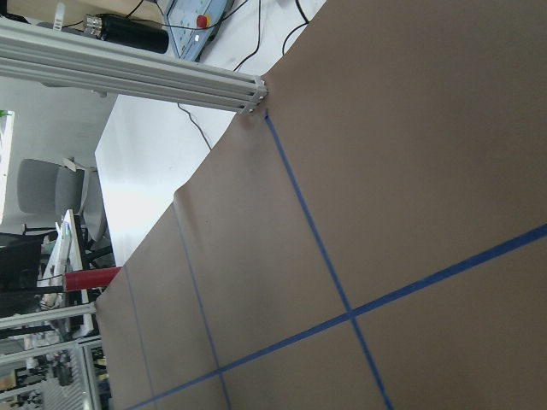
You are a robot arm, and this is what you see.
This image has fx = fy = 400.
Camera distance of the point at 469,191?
41.1 centimetres.
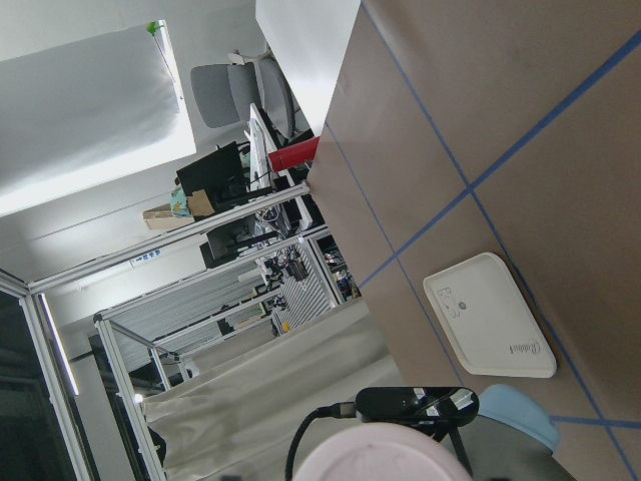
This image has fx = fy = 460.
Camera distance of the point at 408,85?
80.6 centimetres.
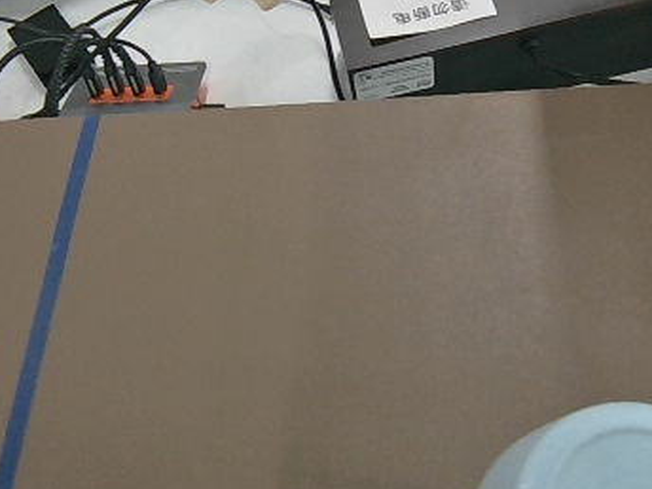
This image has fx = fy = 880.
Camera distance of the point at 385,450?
38.0 centimetres.
